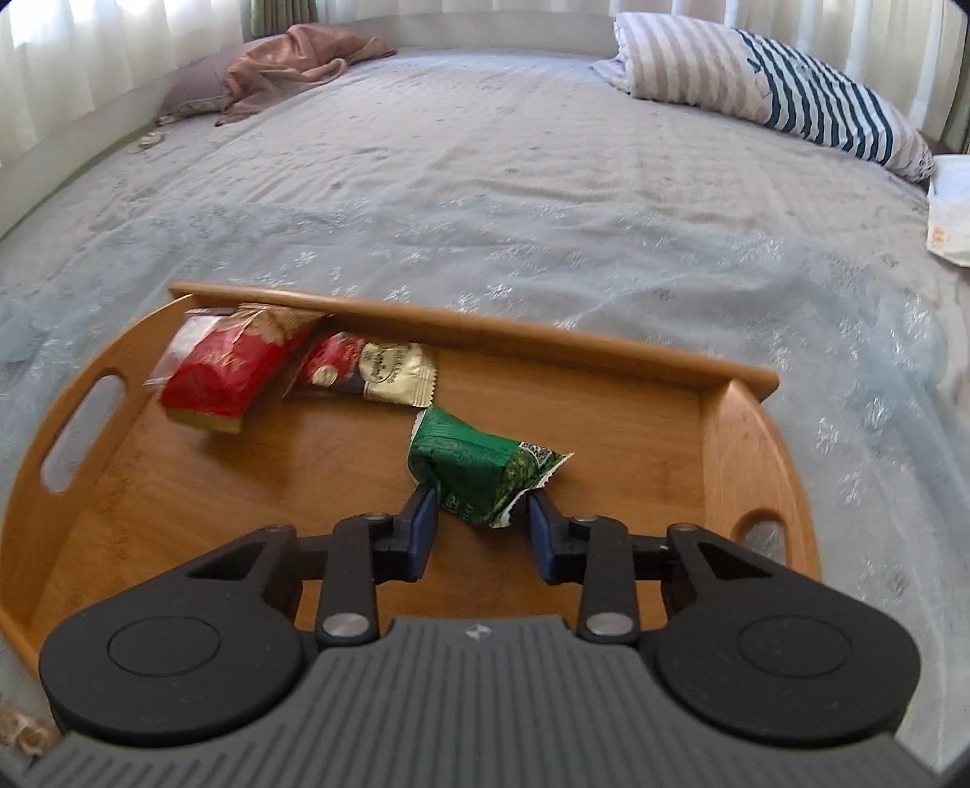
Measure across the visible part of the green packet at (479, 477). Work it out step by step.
Actual span ≈ 3.0 cm
Edges: (465, 521), (494, 435)
Apparent span = √((494 - 465)² + (521 - 435)²) = 91 px
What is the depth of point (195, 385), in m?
0.18
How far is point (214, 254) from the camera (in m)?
0.30
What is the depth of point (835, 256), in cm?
25.2
